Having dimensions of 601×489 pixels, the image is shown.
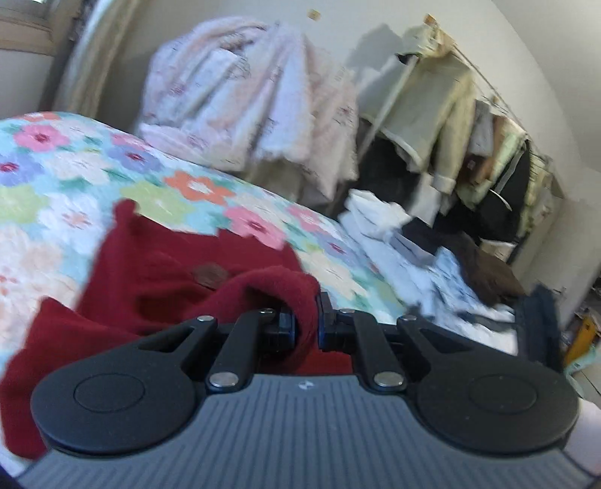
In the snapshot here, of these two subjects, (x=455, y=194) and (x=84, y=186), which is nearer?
(x=84, y=186)

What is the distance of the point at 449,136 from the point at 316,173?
0.639 metres

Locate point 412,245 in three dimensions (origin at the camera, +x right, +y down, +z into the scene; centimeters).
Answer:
(26.8, 2.7, 66.5)

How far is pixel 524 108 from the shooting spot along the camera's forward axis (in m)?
1.631

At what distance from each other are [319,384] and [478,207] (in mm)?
1652

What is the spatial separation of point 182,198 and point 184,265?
0.830ft

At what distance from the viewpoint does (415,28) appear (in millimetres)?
1090

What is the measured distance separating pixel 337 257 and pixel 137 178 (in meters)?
0.497

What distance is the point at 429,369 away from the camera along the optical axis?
6.2cm

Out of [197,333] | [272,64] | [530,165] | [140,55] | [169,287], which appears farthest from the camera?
[530,165]

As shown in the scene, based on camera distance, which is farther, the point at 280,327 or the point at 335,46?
the point at 335,46

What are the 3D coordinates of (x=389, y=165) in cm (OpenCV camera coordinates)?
(41.3, -33.5, 129.6)

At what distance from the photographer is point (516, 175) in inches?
49.54

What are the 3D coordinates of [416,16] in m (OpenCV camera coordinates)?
(0.687, -1.330, 1.232)

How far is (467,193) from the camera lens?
1.410m

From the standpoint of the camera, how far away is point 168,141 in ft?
2.403

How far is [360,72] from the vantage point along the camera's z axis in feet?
4.466

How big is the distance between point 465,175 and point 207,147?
4.220ft

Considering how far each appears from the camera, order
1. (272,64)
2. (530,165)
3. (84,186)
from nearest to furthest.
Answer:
(84,186) → (272,64) → (530,165)

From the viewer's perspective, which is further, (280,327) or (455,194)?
(455,194)

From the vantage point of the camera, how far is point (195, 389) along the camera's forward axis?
2.22 inches

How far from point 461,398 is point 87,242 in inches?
15.10

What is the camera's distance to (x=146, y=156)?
62.7cm
